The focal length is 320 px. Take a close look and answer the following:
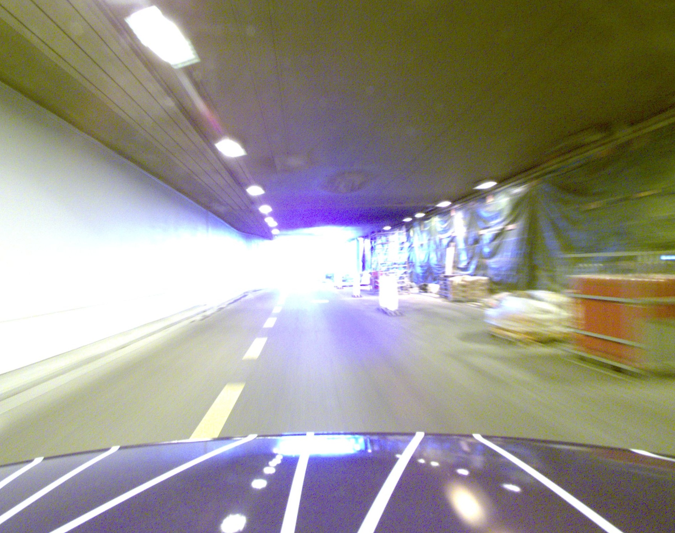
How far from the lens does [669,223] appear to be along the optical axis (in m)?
7.04

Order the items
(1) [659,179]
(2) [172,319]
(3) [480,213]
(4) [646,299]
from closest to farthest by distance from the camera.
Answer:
(4) [646,299] → (1) [659,179] → (2) [172,319] → (3) [480,213]

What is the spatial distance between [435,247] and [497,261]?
5.55 meters

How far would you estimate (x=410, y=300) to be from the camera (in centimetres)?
1476

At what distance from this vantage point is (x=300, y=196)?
1237 centimetres

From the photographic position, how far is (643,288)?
13.5 ft

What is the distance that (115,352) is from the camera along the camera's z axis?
20.3 feet

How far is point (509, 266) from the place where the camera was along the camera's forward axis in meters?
11.8

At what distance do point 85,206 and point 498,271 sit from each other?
41.9ft

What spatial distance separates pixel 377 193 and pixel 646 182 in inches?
293

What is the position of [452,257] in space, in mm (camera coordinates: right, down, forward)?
(5416, -409, 16143)

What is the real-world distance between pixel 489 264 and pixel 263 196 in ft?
30.0

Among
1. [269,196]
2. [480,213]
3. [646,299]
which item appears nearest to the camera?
[646,299]

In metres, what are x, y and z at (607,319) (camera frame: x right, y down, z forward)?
(3.50, 0.70, 4.58)

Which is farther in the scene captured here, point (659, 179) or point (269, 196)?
point (269, 196)

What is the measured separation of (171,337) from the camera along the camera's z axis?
793 cm

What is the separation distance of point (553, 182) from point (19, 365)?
12969mm

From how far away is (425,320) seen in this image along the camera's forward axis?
982cm

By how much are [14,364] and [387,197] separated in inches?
485

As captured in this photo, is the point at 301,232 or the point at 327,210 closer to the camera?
the point at 327,210

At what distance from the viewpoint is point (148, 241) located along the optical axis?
8858 millimetres

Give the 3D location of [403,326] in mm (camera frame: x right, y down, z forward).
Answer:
(1702, 1597, 8831)

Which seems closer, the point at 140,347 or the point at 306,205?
the point at 140,347
